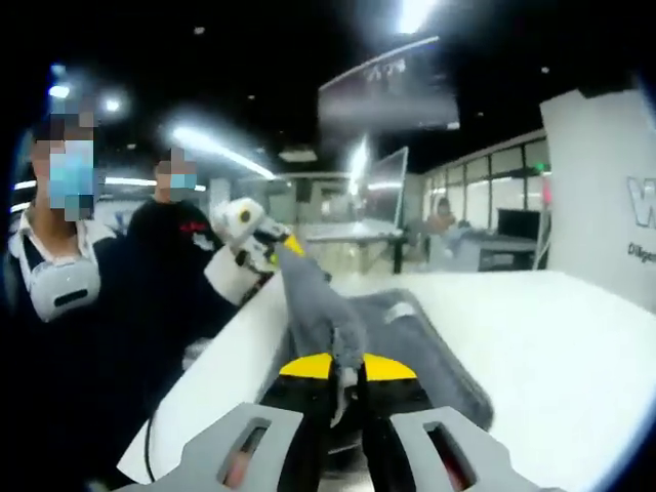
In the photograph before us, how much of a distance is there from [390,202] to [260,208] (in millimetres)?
396

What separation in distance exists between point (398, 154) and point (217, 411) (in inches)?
27.69

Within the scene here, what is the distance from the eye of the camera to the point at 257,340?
0.29m

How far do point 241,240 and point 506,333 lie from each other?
1.675 ft

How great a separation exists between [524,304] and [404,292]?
1.091 ft

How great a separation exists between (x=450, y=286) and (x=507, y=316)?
0.683 feet

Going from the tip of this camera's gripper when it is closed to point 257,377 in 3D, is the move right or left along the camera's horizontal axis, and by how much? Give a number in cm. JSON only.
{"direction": "left", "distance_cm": 11.1}

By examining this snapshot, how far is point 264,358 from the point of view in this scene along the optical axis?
251mm

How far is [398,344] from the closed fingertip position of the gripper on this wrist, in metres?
0.16

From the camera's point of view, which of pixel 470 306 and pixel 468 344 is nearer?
pixel 468 344

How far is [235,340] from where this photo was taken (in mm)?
282

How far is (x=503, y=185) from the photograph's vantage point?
3.16 m

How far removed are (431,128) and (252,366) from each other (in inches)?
25.95

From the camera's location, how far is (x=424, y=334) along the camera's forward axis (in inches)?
10.49

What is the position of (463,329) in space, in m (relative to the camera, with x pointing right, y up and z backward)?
(0.209, -0.129, -0.319)

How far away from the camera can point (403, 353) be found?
9.70 inches

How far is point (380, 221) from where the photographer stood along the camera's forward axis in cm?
69.0

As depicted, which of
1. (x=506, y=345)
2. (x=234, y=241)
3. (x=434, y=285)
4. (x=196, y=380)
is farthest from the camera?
(x=434, y=285)

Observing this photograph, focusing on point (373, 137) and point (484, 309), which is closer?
point (484, 309)

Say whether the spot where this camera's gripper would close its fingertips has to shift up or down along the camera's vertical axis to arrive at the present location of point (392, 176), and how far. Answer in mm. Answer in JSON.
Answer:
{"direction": "up", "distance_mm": 299}

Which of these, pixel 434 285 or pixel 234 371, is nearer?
pixel 234 371

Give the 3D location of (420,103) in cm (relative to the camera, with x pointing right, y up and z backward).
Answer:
(22.5, 43.9, -48.4)

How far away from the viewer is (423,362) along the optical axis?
22.1 cm

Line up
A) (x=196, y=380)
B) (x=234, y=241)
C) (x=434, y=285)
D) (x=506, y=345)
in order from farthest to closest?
(x=434, y=285) > (x=234, y=241) > (x=506, y=345) > (x=196, y=380)

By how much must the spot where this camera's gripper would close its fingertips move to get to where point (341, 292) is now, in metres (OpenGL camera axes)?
(-0.013, -0.033, -0.378)

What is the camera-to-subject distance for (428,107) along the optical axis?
1.547ft

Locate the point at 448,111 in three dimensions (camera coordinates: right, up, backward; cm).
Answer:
(28.1, 38.3, -43.3)
